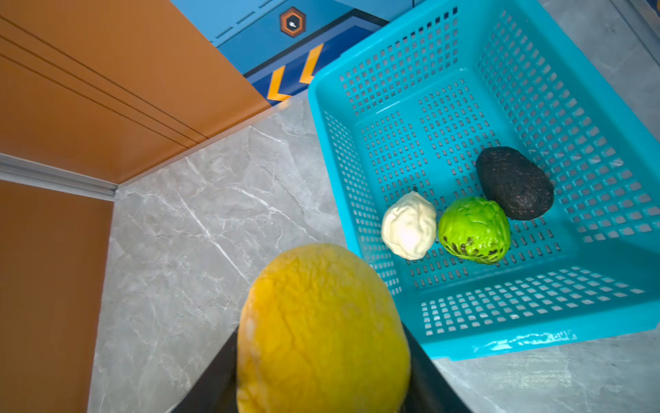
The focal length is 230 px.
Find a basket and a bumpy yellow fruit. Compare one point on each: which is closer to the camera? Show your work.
Basket: at (473, 75), depth ≈ 35.0 cm
Bumpy yellow fruit: at (312, 319), depth ≈ 6.6 cm
Comparison: 6.6 < 35.0
Answer: bumpy yellow fruit
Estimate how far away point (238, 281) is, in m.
0.451
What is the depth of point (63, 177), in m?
0.645
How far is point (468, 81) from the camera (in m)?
0.352
